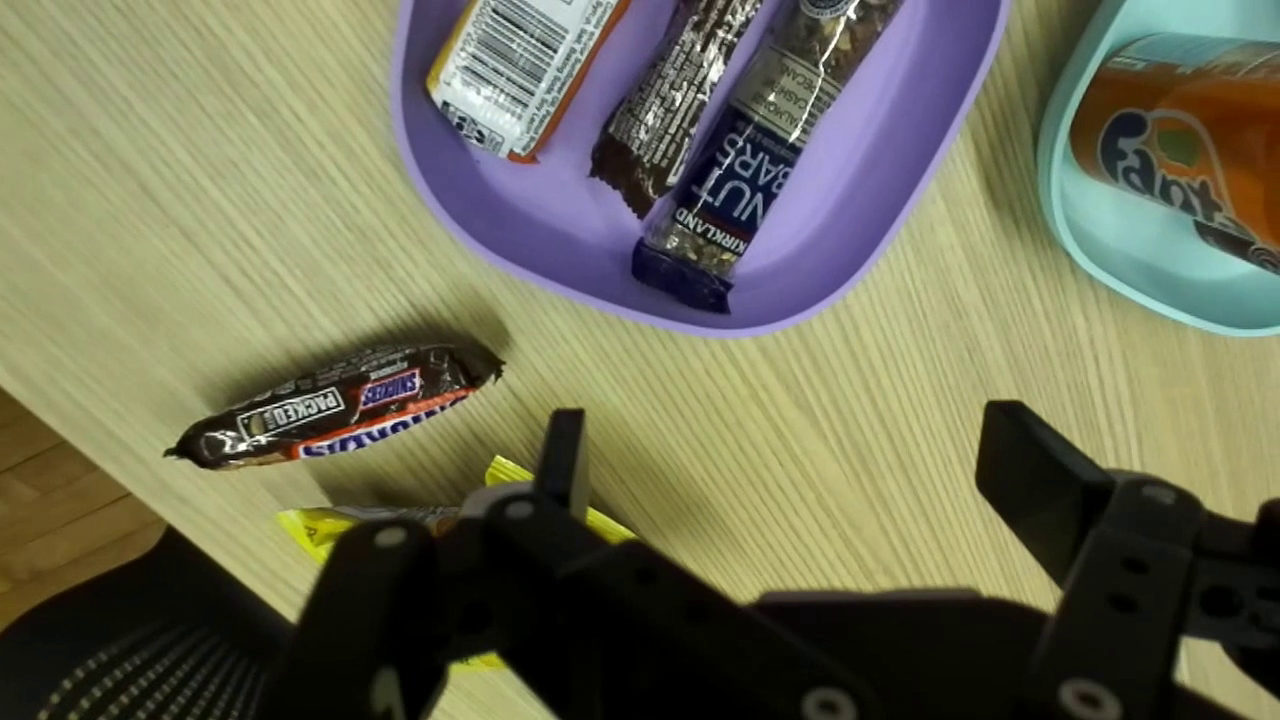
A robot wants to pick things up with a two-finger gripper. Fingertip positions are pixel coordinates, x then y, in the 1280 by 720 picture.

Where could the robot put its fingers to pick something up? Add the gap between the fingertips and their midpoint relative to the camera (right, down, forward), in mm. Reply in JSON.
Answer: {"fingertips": [[316, 337], [379, 447]], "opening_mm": 55, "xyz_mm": [-120, 17, 296]}

